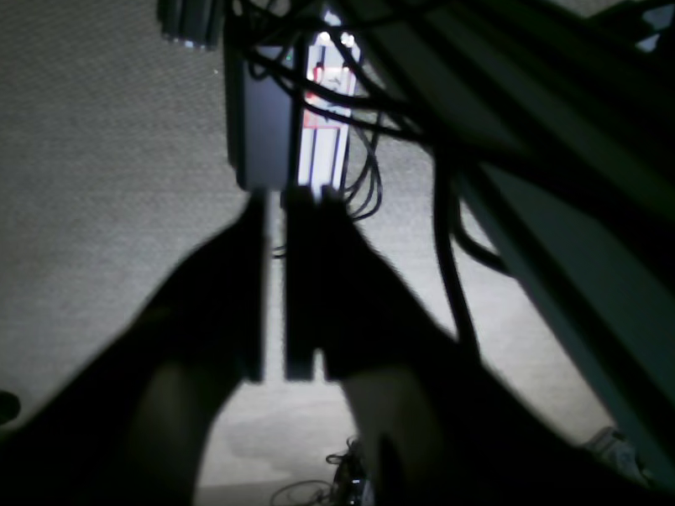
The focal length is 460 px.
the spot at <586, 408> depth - 141 cm
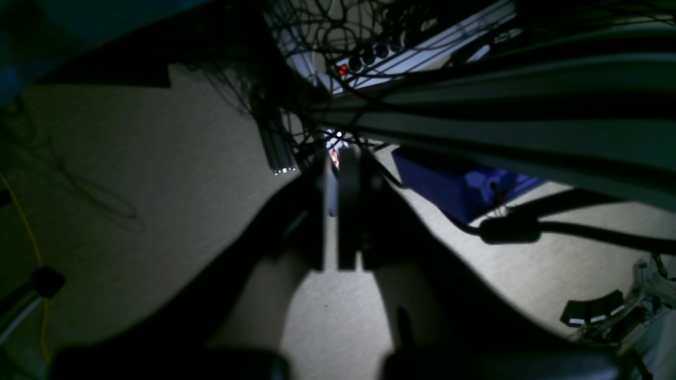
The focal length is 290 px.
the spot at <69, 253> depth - 78 cm
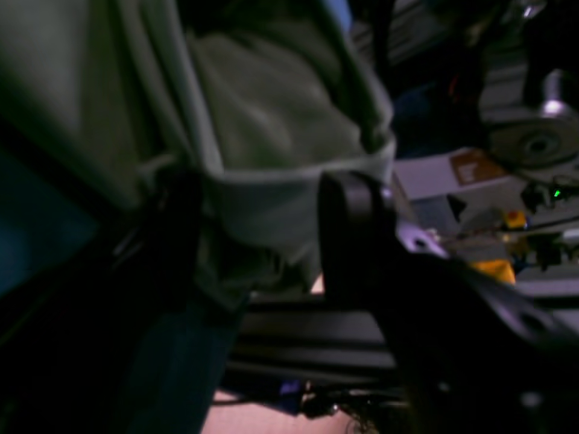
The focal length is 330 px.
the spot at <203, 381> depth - 15 cm
